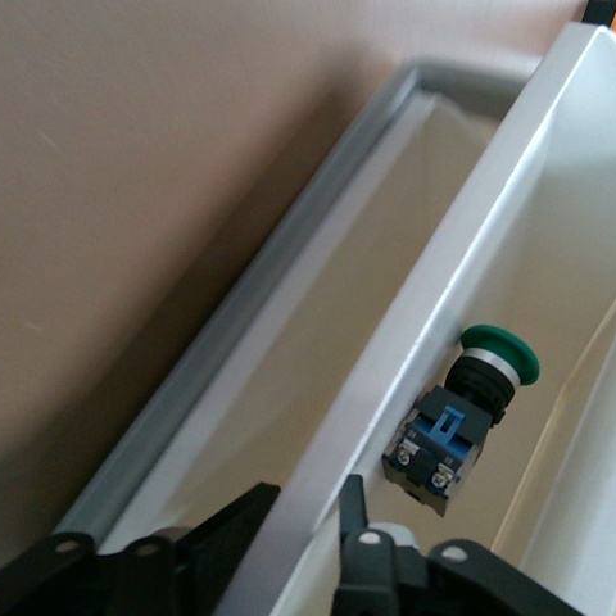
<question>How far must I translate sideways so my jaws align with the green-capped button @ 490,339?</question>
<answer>right by 80 mm</answer>
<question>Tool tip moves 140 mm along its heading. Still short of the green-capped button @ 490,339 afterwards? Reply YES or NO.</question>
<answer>NO</answer>
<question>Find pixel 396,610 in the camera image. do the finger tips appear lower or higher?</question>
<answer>higher</answer>
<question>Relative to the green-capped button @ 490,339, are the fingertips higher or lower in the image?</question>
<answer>lower</answer>
